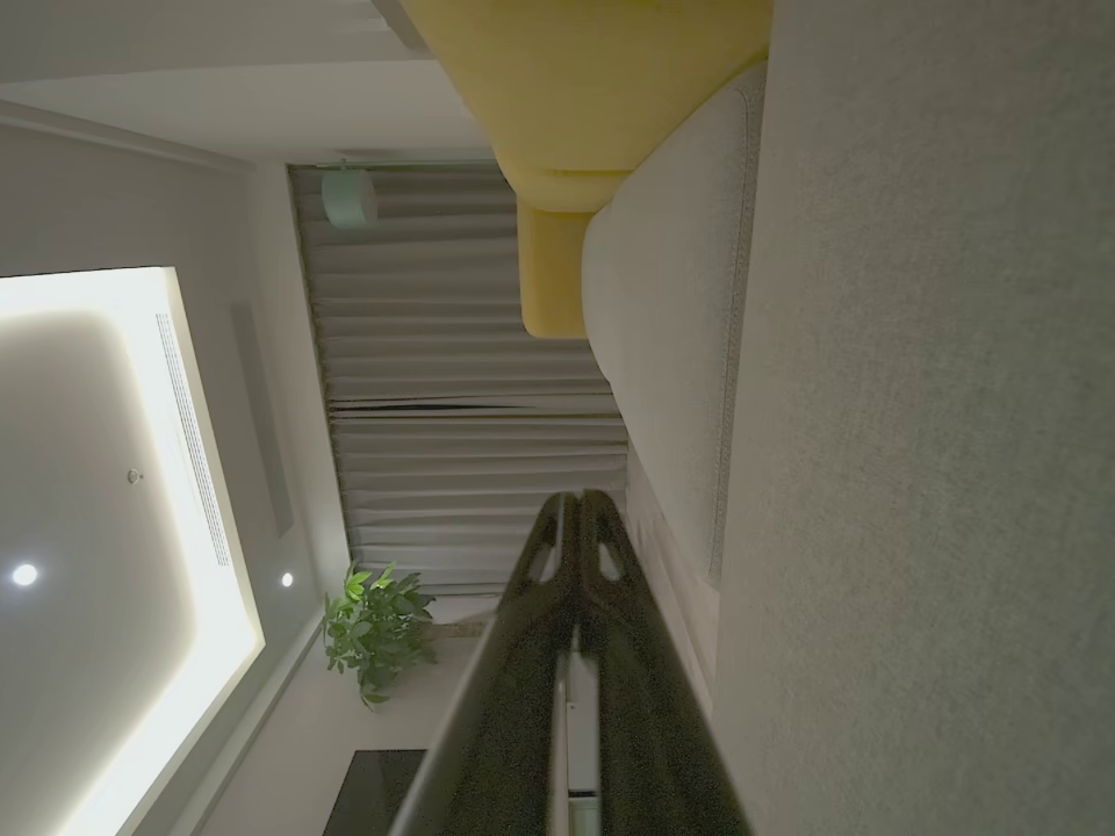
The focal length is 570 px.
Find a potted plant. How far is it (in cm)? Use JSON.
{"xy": [379, 617], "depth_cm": 345.9}
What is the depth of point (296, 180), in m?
3.401
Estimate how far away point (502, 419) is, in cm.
392.5
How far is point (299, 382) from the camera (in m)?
3.757
